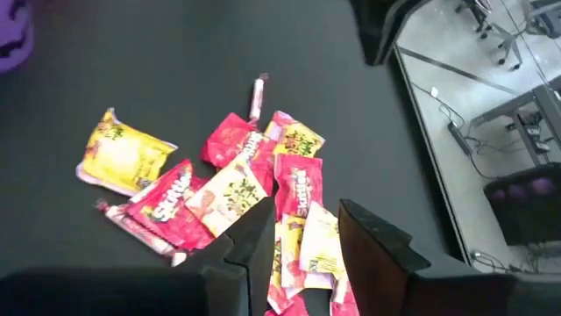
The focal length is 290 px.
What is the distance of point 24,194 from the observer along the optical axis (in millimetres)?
241

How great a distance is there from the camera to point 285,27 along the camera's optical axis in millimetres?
483

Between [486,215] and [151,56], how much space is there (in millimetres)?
2405

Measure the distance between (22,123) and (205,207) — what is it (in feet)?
0.60

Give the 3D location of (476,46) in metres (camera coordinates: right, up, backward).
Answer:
(2.226, 1.298, -3.251)

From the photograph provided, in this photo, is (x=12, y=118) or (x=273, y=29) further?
(x=273, y=29)

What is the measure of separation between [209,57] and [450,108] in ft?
8.36

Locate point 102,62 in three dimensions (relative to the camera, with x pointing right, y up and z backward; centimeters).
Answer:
(-20.2, 10.7, -31.5)

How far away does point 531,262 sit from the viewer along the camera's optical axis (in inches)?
80.39

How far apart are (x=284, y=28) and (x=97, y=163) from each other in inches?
14.08

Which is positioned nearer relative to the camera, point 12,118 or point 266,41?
point 12,118

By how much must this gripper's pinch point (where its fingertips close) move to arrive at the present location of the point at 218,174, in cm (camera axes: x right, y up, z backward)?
(-7.8, 0.2, -18.9)

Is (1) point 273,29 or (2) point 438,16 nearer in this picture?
(1) point 273,29

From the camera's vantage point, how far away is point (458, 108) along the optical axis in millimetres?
2463

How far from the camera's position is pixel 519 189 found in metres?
1.98

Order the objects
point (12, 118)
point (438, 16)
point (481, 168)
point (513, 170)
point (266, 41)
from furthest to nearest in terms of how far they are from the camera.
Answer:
point (438, 16), point (513, 170), point (481, 168), point (266, 41), point (12, 118)

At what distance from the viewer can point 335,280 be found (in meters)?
0.33

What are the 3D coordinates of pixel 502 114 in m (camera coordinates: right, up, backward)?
(1.867, 0.375, -2.398)

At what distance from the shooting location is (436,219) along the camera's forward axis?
47.7 centimetres

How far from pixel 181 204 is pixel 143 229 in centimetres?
4.0

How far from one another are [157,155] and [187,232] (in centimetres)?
8.3

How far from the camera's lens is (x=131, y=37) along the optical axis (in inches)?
13.49

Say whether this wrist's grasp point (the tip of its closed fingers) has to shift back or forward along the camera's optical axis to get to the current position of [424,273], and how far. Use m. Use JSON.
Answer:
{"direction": "back", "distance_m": 0.055}

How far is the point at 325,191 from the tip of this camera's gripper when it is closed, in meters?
0.29

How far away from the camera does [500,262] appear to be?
189.7 centimetres

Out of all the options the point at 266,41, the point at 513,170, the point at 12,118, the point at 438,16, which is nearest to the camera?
the point at 12,118

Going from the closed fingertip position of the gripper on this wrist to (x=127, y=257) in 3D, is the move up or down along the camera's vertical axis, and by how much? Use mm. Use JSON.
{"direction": "down", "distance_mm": 72}
